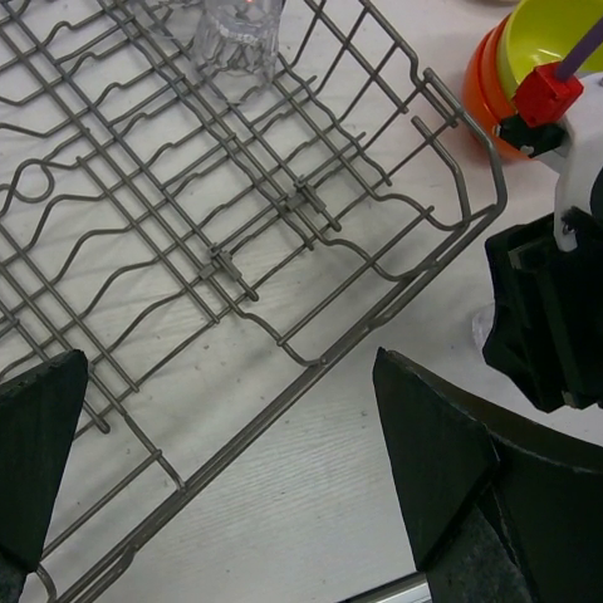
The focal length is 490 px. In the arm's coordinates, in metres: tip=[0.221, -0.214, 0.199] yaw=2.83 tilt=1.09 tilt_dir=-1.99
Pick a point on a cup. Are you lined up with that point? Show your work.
Cup: at (235, 44)
Where the gripper would land, going straight down: (181, 407)
Error right in the image ≈ 0.023 m
Error up in the image ≈ 0.235 m
Image right, in the arm's axes = (cos(yaw), sin(yaw)) = (cos(2.83), sin(2.83)) = (-0.952, 0.307)
Image up, in the arm's axes = (-sin(yaw), cos(yaw)) = (-0.307, -0.952)
Move = error right · image right + error up · image up = 0.023 · (-0.952, 0.307) + 0.235 · (-0.307, -0.952) = (-0.094, -0.217) m
Goal = tip + move = (0.221, -0.214) + (-0.094, -0.217) = (0.127, -0.431) m
Length of the move = √((-0.094)² + (-0.217)²) = 0.236 m
Lined up (within 0.02 m)? 0.236 ≥ 0.02, so no
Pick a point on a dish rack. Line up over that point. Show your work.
Dish rack: at (67, 220)
Where the gripper would land, going straight down: (181, 407)
Error right in the image ≈ -0.082 m
Error up in the image ≈ 0.123 m
Image right, in the arm's axes = (cos(yaw), sin(yaw)) = (cos(2.83), sin(2.83)) = (-0.952, 0.307)
Image up, in the arm's axes = (-sin(yaw), cos(yaw)) = (-0.307, -0.952)
Move = error right · image right + error up · image up = -0.082 · (-0.952, 0.307) + 0.123 · (-0.307, -0.952) = (0.040, -0.142) m
Goal = tip + move = (0.221, -0.214) + (0.040, -0.142) = (0.261, -0.356) m
Length of the move = √(0.040² + (-0.142)²) = 0.148 m
Lined up already (within 0.02 m)? 0.148 ≥ 0.02, so no
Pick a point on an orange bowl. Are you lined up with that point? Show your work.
Orange bowl: at (472, 76)
Where the gripper would land, going straight down: (181, 407)
Error right in the image ≈ 0.202 m
Error up in the image ≈ 0.241 m
Image right, in the arm's axes = (cos(yaw), sin(yaw)) = (cos(2.83), sin(2.83)) = (-0.952, 0.307)
Image up, in the arm's axes = (-sin(yaw), cos(yaw)) = (-0.307, -0.952)
Move = error right · image right + error up · image up = 0.202 · (-0.952, 0.307) + 0.241 · (-0.307, -0.952) = (-0.266, -0.167) m
Goal = tip + move = (0.221, -0.214) + (-0.266, -0.167) = (-0.045, -0.381) m
Length of the move = √((-0.266)² + (-0.167)²) = 0.314 m
Lined up (within 0.02 m)? 0.314 ≥ 0.02, so no
